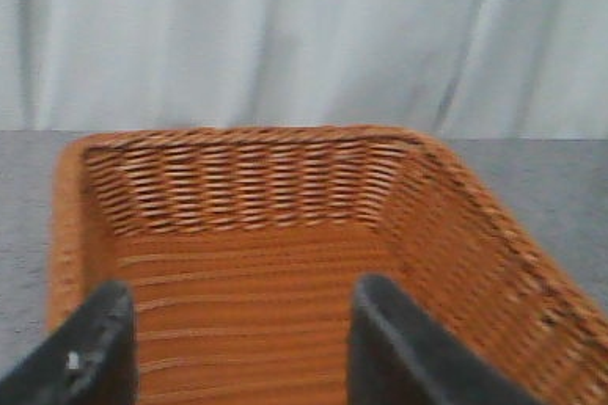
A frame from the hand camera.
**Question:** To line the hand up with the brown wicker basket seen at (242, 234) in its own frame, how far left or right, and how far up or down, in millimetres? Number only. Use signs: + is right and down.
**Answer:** [6, 146]

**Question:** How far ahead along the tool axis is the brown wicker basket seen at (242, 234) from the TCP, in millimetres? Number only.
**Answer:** 333

